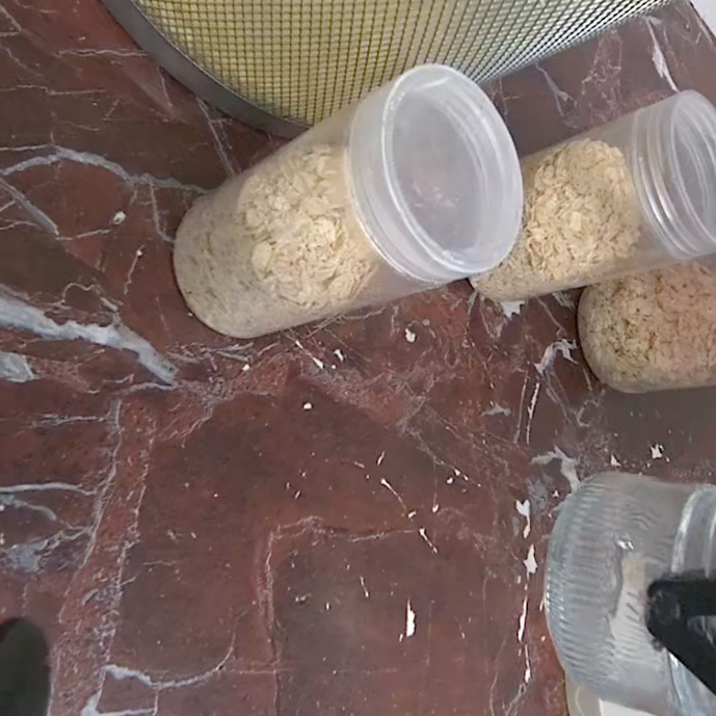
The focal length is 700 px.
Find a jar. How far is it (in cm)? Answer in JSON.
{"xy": [375, 211], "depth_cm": 17.6}
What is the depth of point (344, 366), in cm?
29.7
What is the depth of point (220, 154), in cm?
27.8
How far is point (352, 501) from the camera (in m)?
0.29
